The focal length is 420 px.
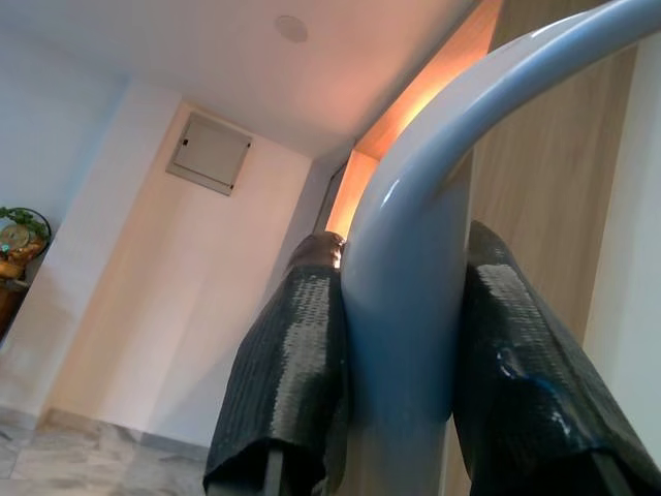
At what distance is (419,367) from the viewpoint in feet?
0.225

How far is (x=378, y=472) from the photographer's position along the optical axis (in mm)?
79

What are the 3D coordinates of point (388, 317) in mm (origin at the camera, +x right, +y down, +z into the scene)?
(9, 12, 67)

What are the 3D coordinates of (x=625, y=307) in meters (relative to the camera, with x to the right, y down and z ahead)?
(0.611, 0.138, 0.869)

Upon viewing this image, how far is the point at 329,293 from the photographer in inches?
2.75

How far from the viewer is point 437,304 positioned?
0.215ft

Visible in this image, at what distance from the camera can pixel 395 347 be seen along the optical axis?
68 millimetres

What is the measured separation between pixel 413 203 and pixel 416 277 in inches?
0.45

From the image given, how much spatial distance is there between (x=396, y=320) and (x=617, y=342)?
39.58 inches

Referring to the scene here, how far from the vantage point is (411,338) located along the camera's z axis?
0.067 m

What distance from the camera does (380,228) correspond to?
0.211ft

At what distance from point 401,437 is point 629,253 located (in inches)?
40.41

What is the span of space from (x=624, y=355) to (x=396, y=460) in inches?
38.59

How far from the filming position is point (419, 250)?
0.207 ft

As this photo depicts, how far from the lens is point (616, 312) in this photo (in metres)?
0.881

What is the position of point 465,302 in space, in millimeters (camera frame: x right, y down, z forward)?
(22, 10, 69)
